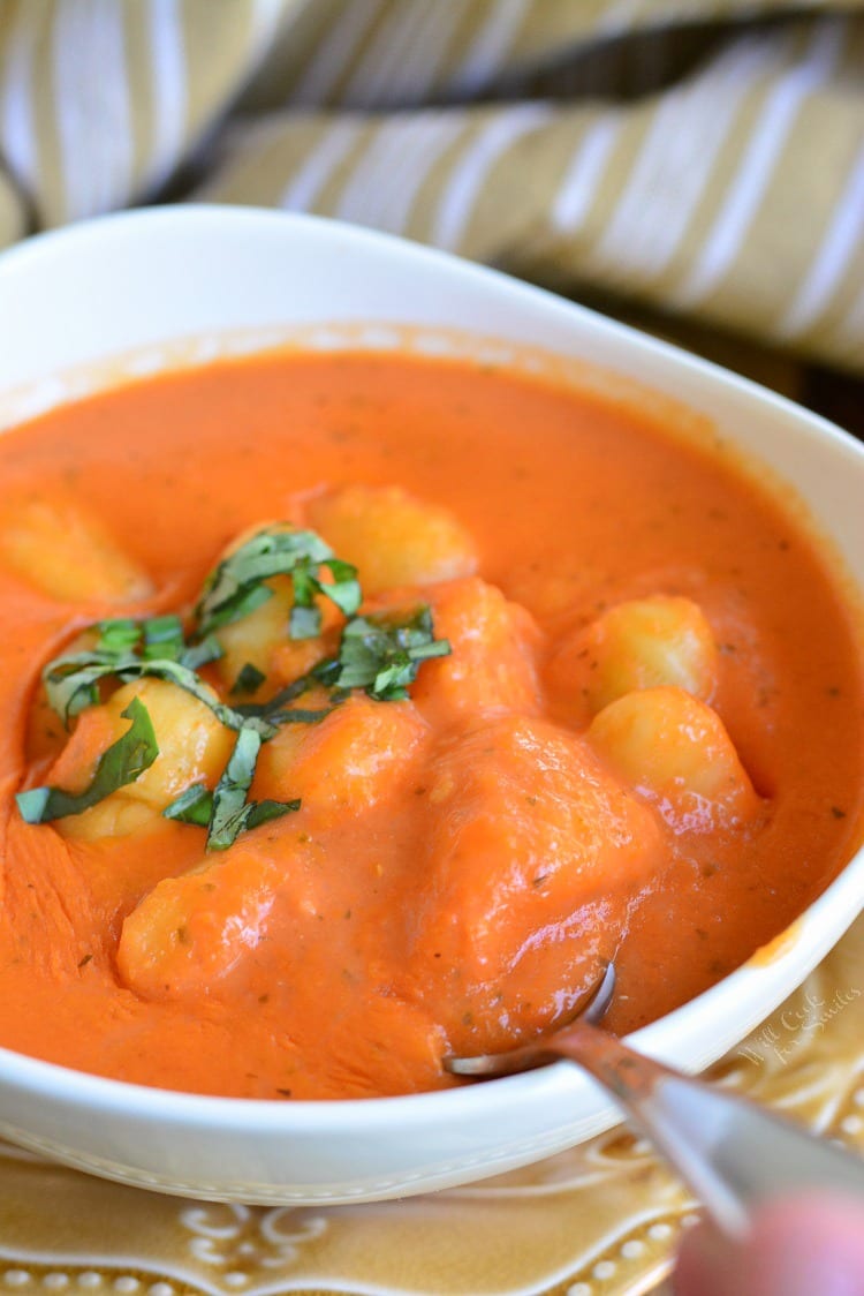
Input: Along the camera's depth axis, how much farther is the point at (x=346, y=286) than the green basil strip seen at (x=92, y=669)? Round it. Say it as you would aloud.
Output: eight centimetres
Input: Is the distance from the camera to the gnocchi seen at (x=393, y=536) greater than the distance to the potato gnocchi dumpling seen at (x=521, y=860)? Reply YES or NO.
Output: YES
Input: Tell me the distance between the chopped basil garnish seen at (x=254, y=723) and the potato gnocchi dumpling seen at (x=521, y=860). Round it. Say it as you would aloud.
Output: five centimetres
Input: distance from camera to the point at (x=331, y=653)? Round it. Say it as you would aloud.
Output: thirty-three centimetres
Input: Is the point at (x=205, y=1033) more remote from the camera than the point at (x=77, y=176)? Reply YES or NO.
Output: NO
